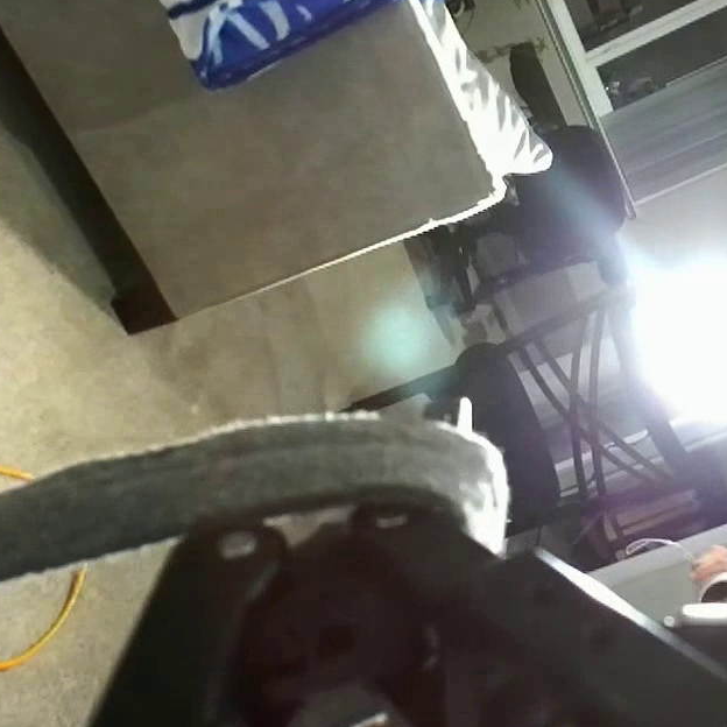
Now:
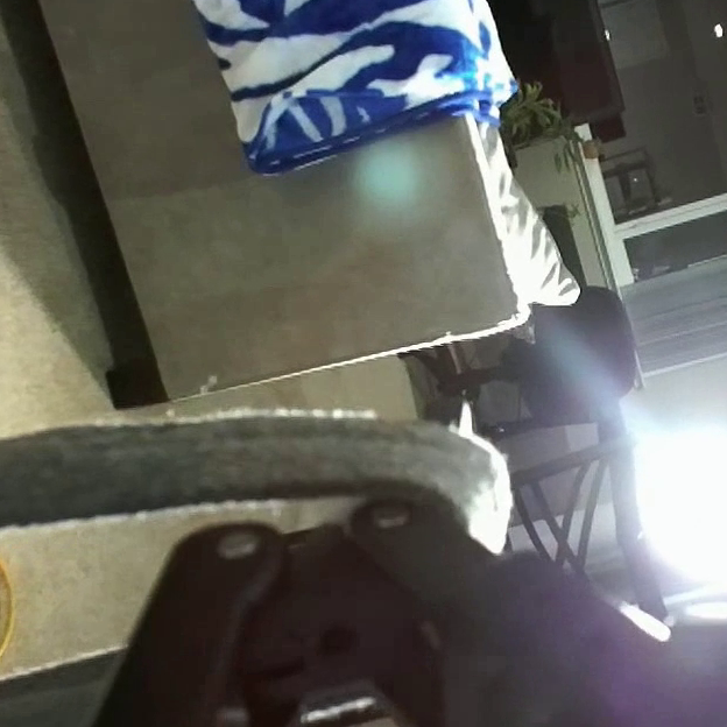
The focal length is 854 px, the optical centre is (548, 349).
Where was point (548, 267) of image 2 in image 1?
[518, 136]
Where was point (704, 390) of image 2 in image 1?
[698, 210]
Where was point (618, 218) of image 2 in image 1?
[588, 42]
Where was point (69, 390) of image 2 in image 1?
[81, 327]
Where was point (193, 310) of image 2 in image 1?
[180, 231]
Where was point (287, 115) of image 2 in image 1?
[228, 26]
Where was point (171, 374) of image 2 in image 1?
[174, 296]
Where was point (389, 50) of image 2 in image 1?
out of view
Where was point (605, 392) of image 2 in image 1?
[600, 227]
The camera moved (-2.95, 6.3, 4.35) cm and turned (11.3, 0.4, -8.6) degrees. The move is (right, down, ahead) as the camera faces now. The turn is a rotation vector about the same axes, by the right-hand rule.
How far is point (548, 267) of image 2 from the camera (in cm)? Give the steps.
In image 1: (518, 136)
Lens distortion: small
With the camera's turn undone = (518, 136) rotated by (-11.3, -0.4, 8.6) degrees = (532, 306)
Disparity in y = 306 - 267 = 39 px
Pixels from centre = 306 - 349 = -43 px
Depth = (focal length * move down - pixels from centre * move ahead) / disparity = (854 * 6.3 - (-43) * 4.35) / 39 = (5380.2 - (-187.05)) / 39 = 5567.25 / 39 = 142.8 cm
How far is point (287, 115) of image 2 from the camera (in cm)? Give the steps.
In image 1: (228, 26)
Lens distortion: small
With the camera's turn undone = (228, 26) rotated by (-11.3, -0.4, 8.6) degrees = (277, 165)
Disparity in y = 165 - 115 = 50 px
Pixels from centre = 165 - 349 = -184 px
Depth = (focal length * move down - pixels from centre * move ahead) / disparity = (854 * 6.3 - (-184) * 4.35) / 50 = (5380.2 - (-800.4)) / 50 = 6180.6 / 50 = 123.6 cm
